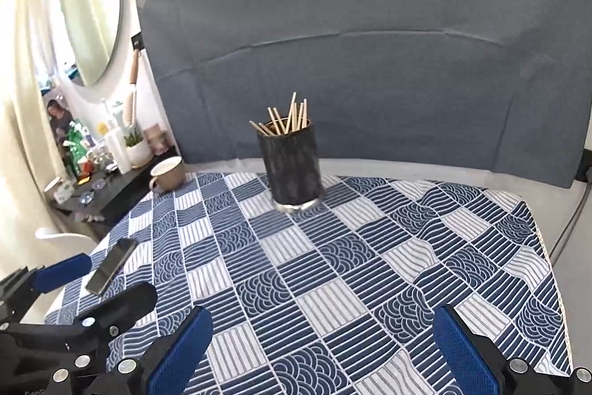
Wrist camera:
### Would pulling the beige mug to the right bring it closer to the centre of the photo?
Yes

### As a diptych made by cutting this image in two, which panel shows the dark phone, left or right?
Left

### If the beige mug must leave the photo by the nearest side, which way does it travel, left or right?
Left

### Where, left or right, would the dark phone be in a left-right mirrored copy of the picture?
Right

